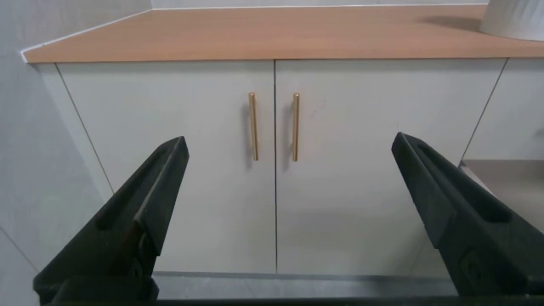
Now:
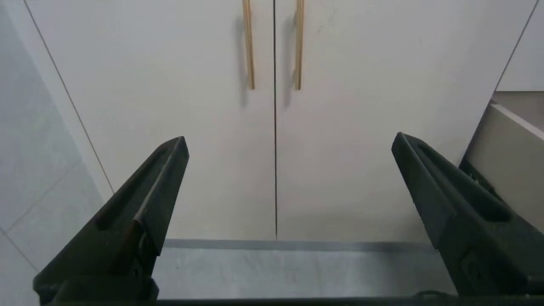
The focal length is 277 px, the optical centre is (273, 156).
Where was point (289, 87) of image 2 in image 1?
[287, 156]
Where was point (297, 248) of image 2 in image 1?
[294, 277]
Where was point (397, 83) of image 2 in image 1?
[379, 153]
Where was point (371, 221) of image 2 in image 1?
[361, 257]
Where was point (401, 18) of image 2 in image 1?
[381, 106]
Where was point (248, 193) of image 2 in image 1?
[251, 235]
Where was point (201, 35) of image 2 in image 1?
[213, 117]
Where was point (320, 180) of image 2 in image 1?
[314, 225]
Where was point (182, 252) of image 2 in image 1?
[191, 281]
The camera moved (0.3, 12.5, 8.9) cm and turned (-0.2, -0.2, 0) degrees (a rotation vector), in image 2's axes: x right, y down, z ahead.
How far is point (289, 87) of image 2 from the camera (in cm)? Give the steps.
Match in image 1: (287, 156)
Lens distortion: small
With the camera's turn undone = (287, 156) rotated by (0.2, 0.2, 0) degrees = (288, 155)
Disparity in y = 155 - 87 = 68 px
Pixels from centre = 155 - 156 = -1 px
Depth = (focal length * move down - pixels from centre * move ahead) / disparity = (277 * 12.5 - (-1) * 8.9) / 68 = (3462.5 - (-8.9)) / 68 = 3471.4 / 68 = 51.1 cm
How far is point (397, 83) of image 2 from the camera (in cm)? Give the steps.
Match in image 1: (379, 153)
Lens distortion: small
With the camera's turn undone = (379, 153) rotated by (0.2, 0.2, 0) degrees = (380, 152)
Disparity in y = 152 - 83 = 69 px
Pixels from centre = 152 - 156 = -4 px
Depth = (focal length * move down - pixels from centre * move ahead) / disparity = (277 * 12.5 - (-4) * 8.9) / 69 = (3462.5 - (-35.6)) / 69 = 3498.1 / 69 = 50.7 cm
